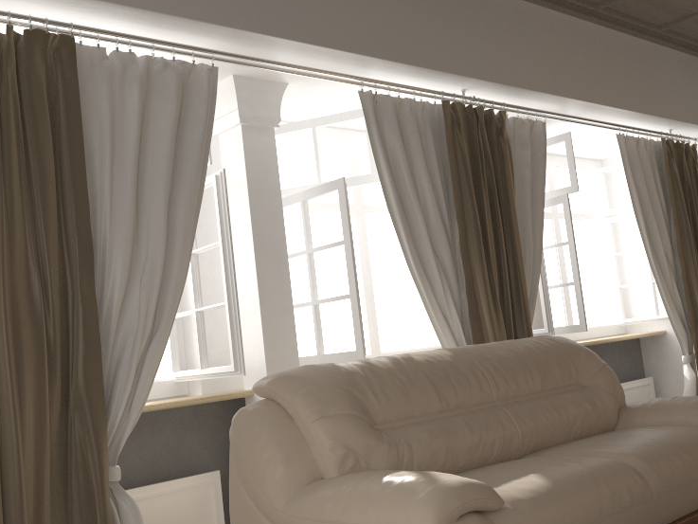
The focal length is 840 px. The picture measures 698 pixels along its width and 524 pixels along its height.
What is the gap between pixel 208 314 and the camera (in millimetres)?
4239

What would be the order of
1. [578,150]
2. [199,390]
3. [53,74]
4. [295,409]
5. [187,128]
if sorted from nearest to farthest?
[295,409]
[53,74]
[187,128]
[199,390]
[578,150]

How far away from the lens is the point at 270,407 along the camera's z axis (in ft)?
9.46

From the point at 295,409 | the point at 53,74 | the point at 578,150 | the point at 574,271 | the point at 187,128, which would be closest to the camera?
the point at 295,409

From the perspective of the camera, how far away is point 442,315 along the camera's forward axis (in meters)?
4.30

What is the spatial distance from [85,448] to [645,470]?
1929 mm

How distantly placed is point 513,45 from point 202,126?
2.14 metres

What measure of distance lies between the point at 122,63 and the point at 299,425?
1.60 m

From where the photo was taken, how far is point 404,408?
9.75 ft

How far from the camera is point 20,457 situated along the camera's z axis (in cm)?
272

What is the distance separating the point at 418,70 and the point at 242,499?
2399 millimetres

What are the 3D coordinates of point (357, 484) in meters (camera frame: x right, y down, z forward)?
(0.02, 0.65, 2.43)

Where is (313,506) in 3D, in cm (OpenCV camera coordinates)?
(-11, 73, 249)

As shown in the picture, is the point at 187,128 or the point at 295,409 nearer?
the point at 295,409

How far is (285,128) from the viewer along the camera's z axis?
4686mm

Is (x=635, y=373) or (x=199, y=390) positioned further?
(x=635, y=373)

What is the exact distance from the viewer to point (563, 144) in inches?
251

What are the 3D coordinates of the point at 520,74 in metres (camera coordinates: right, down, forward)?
(0.98, -1.07, 4.80)

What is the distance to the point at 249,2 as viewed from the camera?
140 inches

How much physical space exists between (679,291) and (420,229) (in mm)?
2800

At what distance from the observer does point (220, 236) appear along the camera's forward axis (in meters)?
3.70

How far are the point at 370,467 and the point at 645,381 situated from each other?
15.1 ft

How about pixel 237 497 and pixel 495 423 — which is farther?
pixel 495 423
